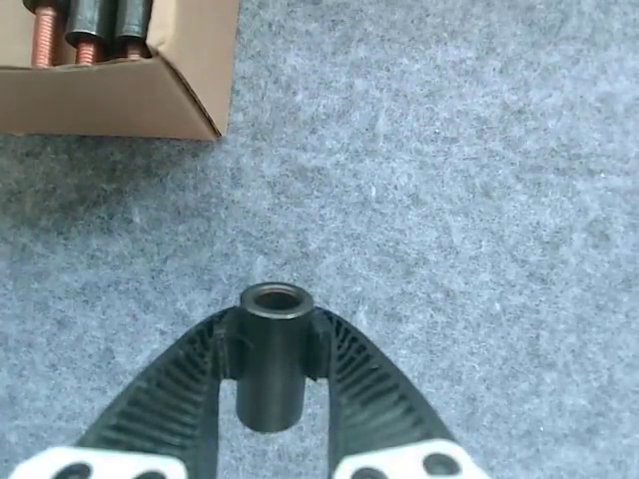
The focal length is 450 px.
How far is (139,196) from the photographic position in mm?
181

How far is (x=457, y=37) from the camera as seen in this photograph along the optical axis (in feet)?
0.588

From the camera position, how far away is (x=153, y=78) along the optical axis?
0.128 m

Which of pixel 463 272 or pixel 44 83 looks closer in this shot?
pixel 44 83

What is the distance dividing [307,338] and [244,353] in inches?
0.63

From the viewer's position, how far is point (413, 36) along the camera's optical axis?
0.597 ft

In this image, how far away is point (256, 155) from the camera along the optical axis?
18.1cm

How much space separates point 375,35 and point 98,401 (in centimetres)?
18.0

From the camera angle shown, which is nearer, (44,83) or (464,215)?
(44,83)

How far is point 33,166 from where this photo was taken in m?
0.185

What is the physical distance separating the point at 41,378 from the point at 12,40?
0.143 meters

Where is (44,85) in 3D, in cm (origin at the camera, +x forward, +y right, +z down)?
(13.1, -8.2, -4.5)

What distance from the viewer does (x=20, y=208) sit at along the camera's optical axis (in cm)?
18.3

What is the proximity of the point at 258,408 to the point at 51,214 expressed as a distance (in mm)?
126

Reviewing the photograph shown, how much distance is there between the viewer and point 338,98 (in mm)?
182

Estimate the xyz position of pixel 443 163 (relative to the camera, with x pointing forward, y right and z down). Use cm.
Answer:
(17.7, 4.6, -3.0)
